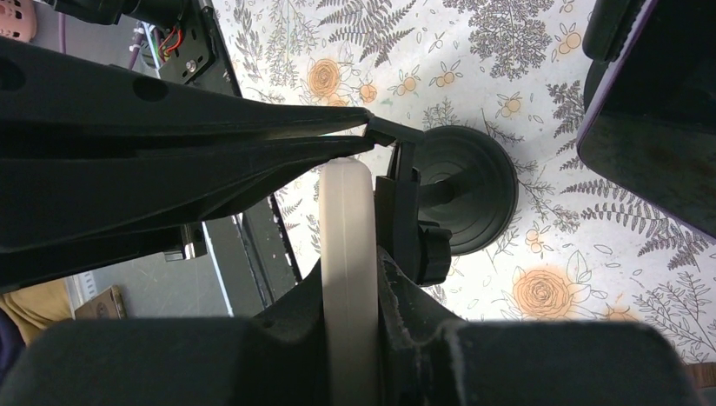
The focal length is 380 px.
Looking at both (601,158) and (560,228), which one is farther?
(560,228)

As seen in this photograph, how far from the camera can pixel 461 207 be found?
0.312 m

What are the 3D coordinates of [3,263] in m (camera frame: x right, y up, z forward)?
(-0.091, -0.016, 0.097)

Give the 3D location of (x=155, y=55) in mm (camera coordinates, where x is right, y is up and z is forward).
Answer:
(-289, 211, 538)

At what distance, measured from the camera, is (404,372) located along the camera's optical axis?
51mm

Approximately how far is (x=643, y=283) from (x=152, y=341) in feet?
1.057

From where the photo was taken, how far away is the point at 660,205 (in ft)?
0.450

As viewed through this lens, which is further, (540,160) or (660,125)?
(540,160)

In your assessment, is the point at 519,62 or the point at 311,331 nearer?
the point at 311,331

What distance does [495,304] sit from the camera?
0.316 meters

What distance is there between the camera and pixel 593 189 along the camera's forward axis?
0.900 feet

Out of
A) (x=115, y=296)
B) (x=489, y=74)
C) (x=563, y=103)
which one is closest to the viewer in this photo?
(x=563, y=103)

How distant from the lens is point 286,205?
0.431m

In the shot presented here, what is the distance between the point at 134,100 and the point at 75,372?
0.330 feet

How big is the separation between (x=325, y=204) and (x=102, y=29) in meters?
0.720

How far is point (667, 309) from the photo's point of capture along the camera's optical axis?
0.256 meters

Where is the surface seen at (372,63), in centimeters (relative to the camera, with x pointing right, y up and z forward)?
(1.4, 13.4, 36.3)

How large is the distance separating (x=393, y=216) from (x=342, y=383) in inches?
3.32

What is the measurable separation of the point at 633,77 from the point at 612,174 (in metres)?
0.051

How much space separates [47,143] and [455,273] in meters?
0.298

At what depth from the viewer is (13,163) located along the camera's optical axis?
3.50 inches

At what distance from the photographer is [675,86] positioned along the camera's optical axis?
0.314 feet

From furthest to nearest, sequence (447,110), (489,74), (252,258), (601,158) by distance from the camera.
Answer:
1. (252,258)
2. (447,110)
3. (489,74)
4. (601,158)
